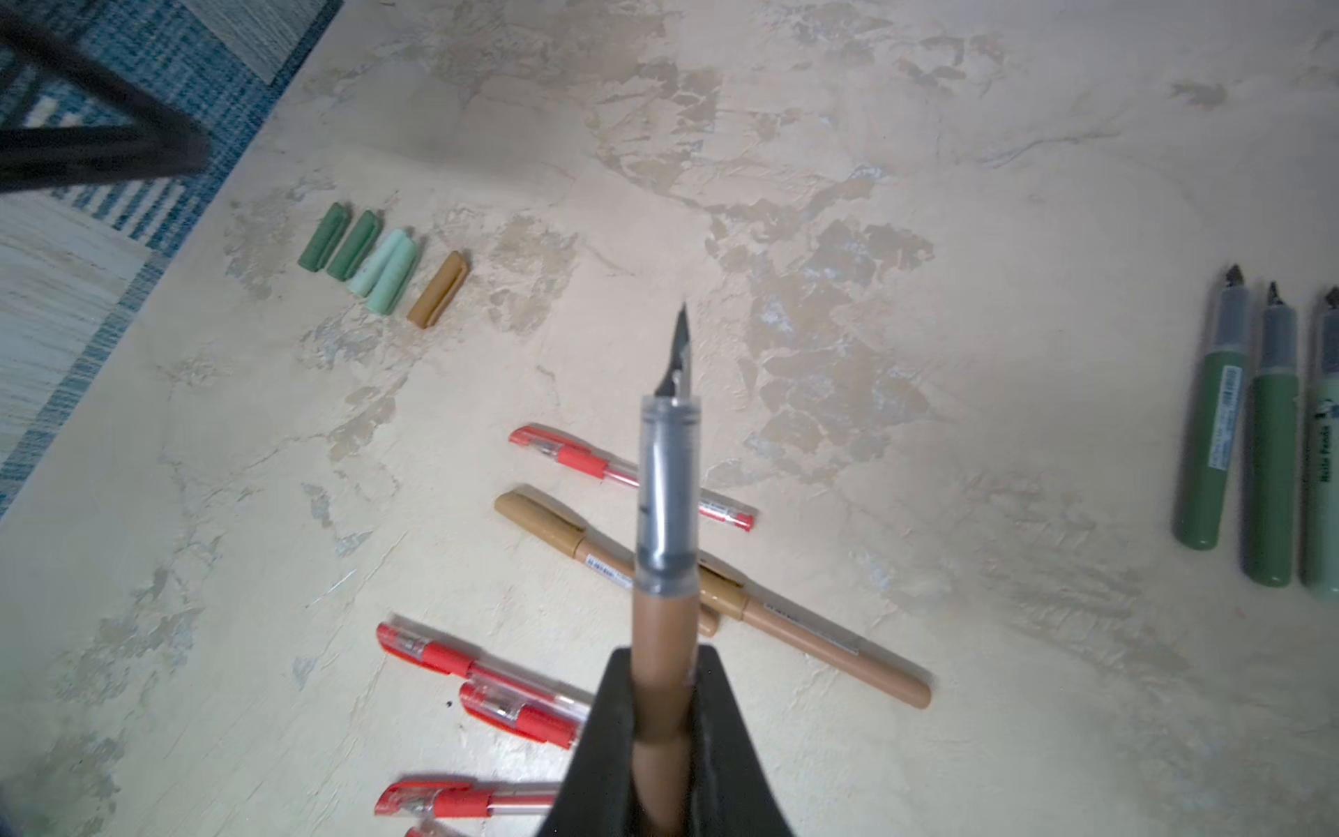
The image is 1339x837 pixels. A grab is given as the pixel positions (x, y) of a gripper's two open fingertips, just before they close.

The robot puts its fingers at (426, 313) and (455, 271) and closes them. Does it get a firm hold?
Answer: No

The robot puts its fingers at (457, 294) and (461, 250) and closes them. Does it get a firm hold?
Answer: No

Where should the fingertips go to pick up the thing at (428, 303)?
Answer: [[404, 347], [476, 239]]

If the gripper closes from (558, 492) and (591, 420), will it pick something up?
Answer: Yes

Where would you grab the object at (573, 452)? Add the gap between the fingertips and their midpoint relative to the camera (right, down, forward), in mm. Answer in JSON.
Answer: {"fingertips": [[560, 485], [584, 423]], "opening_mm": 36, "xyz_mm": [-52, 23, 275]}

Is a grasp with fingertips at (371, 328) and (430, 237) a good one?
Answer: Yes

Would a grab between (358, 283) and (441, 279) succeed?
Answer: No

